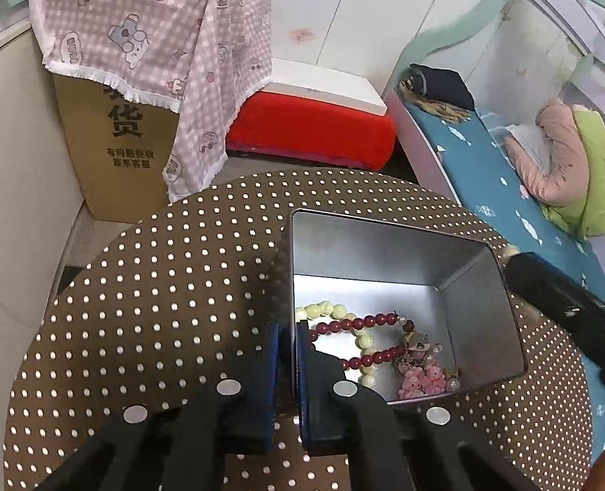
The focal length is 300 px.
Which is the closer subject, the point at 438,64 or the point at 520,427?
the point at 520,427

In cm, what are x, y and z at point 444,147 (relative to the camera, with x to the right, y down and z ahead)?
(55.6, -38.2, 103.7)

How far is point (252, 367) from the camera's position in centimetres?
9.0

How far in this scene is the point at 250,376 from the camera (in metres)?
0.09

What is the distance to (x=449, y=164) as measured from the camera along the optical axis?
3.197 feet

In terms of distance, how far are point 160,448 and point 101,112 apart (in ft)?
2.77

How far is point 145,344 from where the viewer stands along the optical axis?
0.15 meters

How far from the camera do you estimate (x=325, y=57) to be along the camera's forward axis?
124.0 centimetres

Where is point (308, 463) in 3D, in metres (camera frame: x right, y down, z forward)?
(0.005, 0.123, 0.137)

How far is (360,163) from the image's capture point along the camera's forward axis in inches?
53.02

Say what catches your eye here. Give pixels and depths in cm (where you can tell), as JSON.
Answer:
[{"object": "pale green bead bracelet", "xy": [327, 309]}, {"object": "tin", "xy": [389, 245], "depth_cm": 17.9}, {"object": "red bead bracelet", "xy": [366, 320]}, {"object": "dotted table", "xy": [170, 298], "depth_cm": 17.3}]

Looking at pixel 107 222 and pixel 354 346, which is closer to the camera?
pixel 354 346

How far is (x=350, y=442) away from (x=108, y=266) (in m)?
0.18

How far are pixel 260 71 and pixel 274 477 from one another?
1171mm

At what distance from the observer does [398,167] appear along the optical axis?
1.50m

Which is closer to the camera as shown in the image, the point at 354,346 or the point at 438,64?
the point at 354,346

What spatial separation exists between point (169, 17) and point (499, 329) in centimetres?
67.8

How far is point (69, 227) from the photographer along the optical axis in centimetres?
79.7
